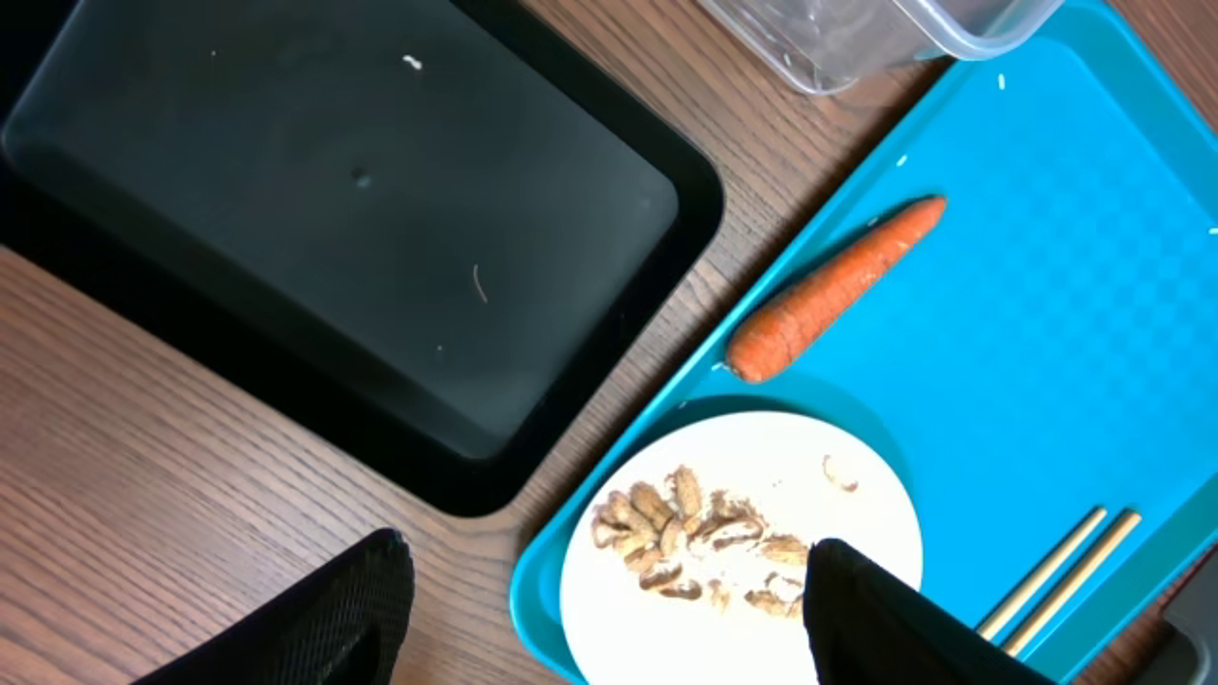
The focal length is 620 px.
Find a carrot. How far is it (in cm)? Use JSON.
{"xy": [785, 326], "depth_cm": 27.8}
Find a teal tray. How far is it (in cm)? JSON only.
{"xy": [1017, 368], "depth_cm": 32.6}
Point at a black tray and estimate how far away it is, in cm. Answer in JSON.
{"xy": [356, 189], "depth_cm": 27.1}
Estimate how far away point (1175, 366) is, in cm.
33.6
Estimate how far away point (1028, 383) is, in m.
0.328
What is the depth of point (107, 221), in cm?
26.3
